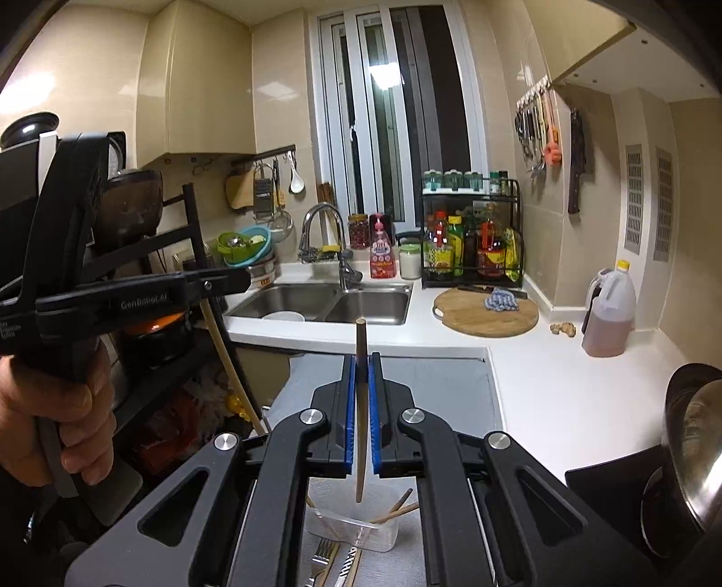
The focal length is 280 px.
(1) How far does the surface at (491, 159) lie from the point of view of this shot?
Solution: The depth is 964 mm.
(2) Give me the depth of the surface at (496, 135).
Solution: Roughly 907 mm from the viewpoint.
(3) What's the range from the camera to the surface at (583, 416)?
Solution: Maybe 368 mm.
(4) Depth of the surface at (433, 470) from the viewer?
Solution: Close to 56 mm.
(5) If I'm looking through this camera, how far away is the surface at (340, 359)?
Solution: Close to 753 mm.
